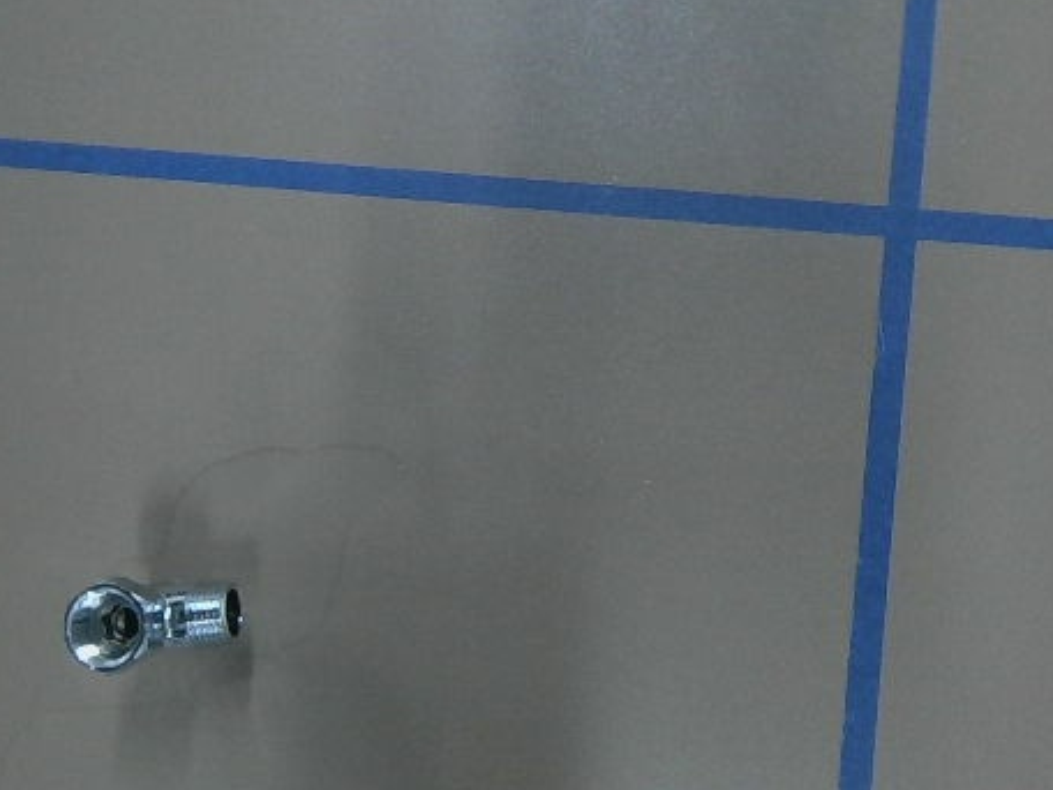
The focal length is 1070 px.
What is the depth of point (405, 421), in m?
0.36
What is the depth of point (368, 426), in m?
0.36
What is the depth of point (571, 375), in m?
0.35
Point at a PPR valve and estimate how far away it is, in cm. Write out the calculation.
Location: (116, 620)
Opposite edges: (64, 637), (239, 594)
Size in the image = sqrt((239 - 64)^2 + (637 - 594)^2) = 180 px
Real size ≈ 5.1 cm
Depth = focal length * real size / size in the image = 1070 * 5.1 / 180 = 30.3 cm
